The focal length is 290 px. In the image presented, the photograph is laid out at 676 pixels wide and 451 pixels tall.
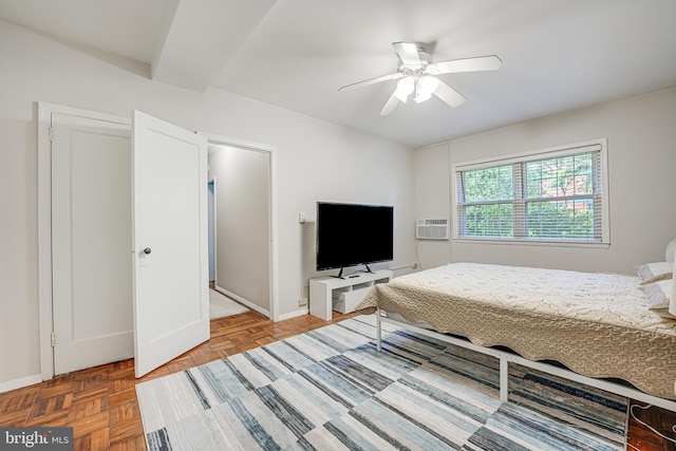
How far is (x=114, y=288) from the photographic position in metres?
2.33

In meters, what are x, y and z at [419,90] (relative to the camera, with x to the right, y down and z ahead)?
(0.68, -1.13, 2.38)

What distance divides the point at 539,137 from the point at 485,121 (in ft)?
2.33

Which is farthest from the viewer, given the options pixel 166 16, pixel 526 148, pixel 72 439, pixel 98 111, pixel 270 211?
pixel 526 148

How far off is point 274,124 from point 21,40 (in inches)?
76.4

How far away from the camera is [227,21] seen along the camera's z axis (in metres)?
1.75

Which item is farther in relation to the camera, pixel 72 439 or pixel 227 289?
pixel 227 289

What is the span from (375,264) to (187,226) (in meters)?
2.80

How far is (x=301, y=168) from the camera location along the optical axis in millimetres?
3508

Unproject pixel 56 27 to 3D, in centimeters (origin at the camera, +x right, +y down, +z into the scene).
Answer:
(-194, -136, 197)

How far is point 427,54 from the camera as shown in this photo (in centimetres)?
215

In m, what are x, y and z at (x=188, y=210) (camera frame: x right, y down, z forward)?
(-1.33, -0.13, 2.55)

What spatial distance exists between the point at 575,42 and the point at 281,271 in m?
3.30

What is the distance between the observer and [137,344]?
6.72 ft

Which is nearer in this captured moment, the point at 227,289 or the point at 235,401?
the point at 235,401

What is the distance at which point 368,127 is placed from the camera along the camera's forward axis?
4.04m

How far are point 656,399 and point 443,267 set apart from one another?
5.95 ft

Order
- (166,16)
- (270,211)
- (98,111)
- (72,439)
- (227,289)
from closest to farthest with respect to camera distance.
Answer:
(72,439), (166,16), (98,111), (270,211), (227,289)

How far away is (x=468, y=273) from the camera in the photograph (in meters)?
2.76

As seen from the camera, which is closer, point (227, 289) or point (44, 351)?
point (44, 351)

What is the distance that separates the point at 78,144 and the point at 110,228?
666 millimetres

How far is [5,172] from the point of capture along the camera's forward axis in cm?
189

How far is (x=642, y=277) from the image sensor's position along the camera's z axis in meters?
2.14
